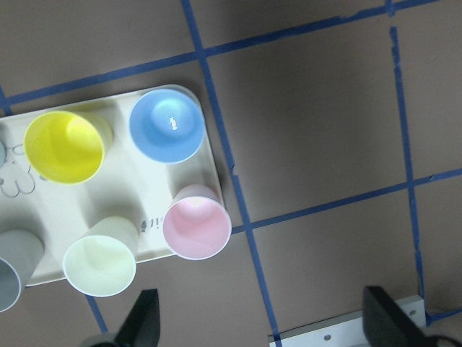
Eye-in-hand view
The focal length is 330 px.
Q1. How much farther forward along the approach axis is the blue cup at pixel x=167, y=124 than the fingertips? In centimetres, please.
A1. 23.3

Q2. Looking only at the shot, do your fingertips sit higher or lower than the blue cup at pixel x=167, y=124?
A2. lower

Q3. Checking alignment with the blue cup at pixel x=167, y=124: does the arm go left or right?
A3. left

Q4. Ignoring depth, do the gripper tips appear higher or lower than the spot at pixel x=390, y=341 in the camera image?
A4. higher

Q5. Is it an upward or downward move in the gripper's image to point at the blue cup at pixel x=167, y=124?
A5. up

